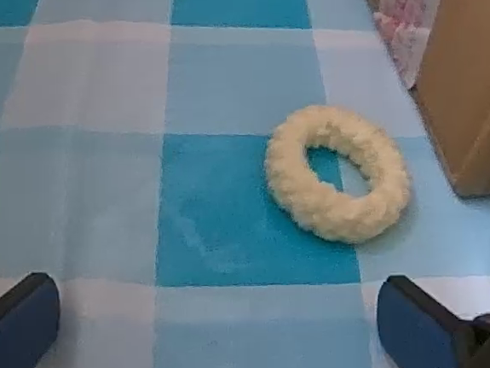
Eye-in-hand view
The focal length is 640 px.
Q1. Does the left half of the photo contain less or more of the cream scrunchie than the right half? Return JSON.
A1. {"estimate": "less"}

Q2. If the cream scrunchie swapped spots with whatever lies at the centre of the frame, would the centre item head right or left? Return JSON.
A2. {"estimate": "right"}

